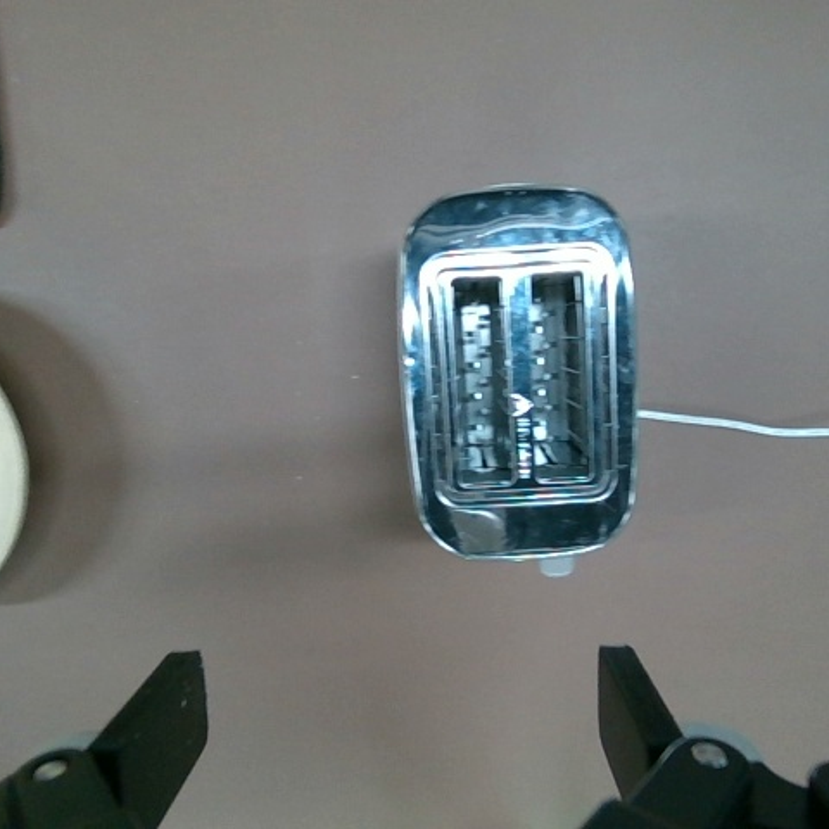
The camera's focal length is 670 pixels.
Operator: Am I to the right of the toaster at 520,394, meaning I should slide left? It may not be in the frame, in which case answer "skip".
Robot: no
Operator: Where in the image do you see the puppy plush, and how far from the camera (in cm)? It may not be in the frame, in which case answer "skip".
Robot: skip
